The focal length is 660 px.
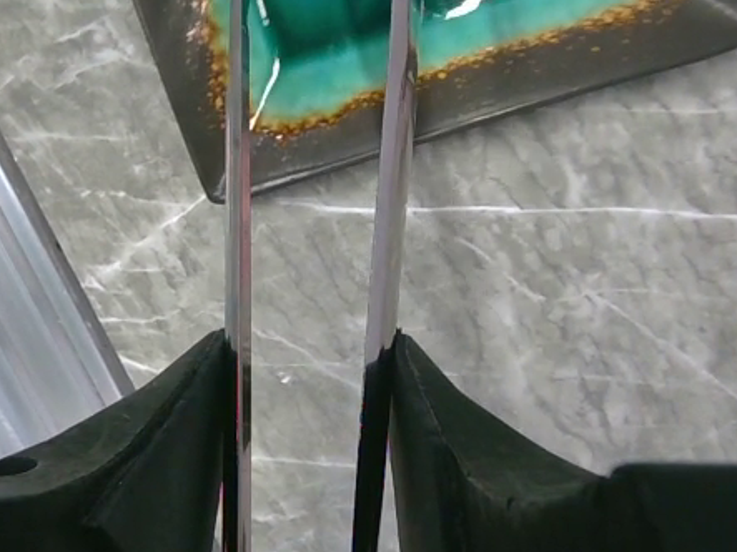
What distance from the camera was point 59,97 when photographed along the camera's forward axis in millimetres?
269

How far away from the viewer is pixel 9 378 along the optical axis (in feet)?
1.03

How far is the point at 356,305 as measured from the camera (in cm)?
28.9

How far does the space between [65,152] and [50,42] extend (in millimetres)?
46

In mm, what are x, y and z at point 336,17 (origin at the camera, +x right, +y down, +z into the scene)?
(-12, -96, 240)

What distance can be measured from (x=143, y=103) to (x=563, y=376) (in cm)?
21.5

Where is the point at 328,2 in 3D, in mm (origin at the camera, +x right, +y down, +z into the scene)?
(-15, -101, 238)

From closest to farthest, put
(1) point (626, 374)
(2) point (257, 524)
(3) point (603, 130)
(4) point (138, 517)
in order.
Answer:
(4) point (138, 517), (3) point (603, 130), (1) point (626, 374), (2) point (257, 524)

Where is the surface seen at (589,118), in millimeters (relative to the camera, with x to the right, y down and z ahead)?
(85, -61, 257)

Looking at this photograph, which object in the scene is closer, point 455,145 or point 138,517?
point 138,517

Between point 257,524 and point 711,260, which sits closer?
point 711,260

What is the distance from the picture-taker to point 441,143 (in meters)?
0.26

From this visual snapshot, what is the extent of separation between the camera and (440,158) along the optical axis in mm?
266

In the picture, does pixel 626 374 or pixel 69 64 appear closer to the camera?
pixel 69 64

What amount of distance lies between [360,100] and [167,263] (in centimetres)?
11.6

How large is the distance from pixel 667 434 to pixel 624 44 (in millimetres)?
172

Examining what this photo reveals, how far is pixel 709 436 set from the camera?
0.30 m

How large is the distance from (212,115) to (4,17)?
0.341ft

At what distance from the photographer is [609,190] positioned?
265 mm

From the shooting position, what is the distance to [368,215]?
0.28m

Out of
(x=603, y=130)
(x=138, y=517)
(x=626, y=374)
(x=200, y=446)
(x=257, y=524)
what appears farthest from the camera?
(x=257, y=524)

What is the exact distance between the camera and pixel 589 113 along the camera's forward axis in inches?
10.07

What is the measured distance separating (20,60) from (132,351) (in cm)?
13.8
